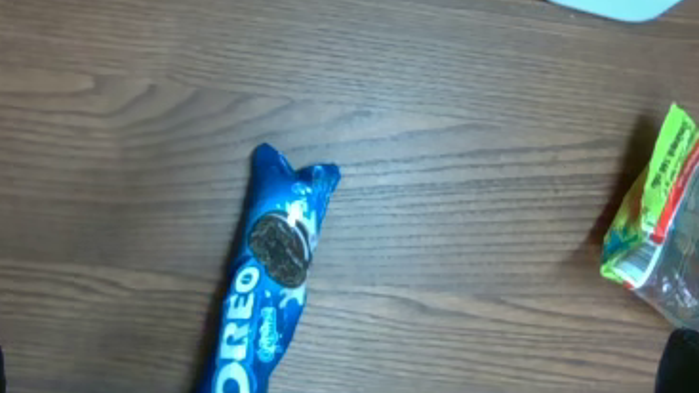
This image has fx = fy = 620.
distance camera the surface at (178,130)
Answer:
approximately 410 mm
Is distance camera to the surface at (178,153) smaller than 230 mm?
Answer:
no
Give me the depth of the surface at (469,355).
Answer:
approximately 440 mm
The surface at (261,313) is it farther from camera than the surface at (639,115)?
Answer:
no
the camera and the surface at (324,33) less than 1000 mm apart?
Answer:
yes
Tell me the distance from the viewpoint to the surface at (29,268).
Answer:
approximately 392 mm
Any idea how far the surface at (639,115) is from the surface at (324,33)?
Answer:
approximately 243 mm
